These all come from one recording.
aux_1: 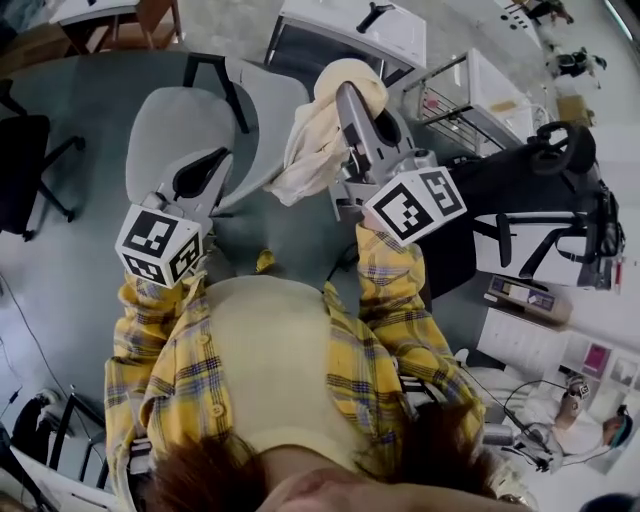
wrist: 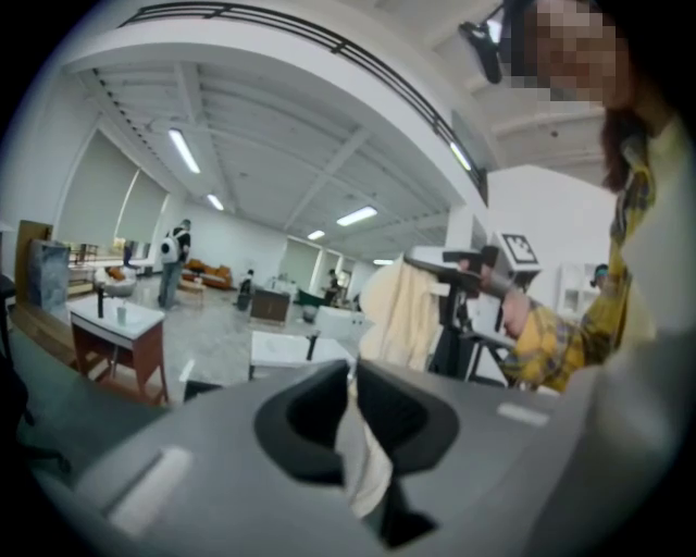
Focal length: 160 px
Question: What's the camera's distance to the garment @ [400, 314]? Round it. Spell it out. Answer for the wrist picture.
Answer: Twenty centimetres

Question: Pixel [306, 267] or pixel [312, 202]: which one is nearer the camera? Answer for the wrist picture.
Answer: Pixel [312, 202]

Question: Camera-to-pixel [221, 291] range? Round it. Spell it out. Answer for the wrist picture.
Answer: Four hundred thirty-six centimetres

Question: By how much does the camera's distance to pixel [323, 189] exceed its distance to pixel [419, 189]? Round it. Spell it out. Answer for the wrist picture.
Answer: Sixty-seven centimetres

